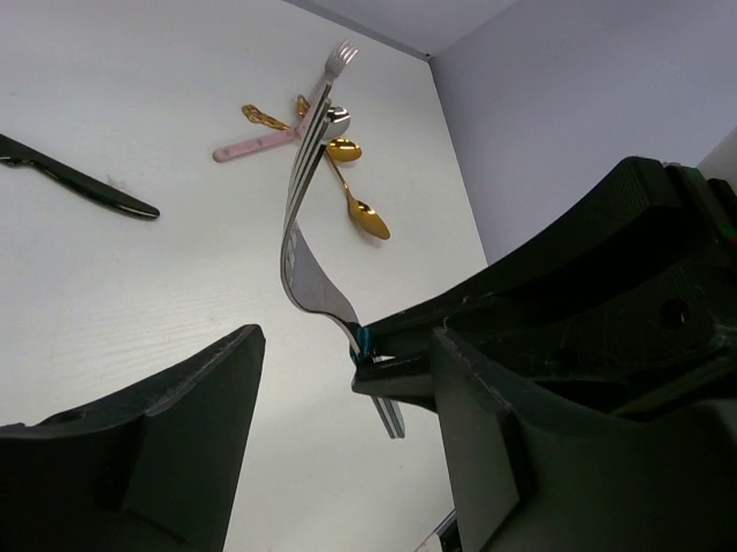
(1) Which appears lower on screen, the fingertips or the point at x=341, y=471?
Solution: the point at x=341, y=471
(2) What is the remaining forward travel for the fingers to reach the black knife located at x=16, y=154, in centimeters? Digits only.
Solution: 18.5
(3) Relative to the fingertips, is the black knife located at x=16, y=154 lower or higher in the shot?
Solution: higher
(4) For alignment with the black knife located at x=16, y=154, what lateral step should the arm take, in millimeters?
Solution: left by 240
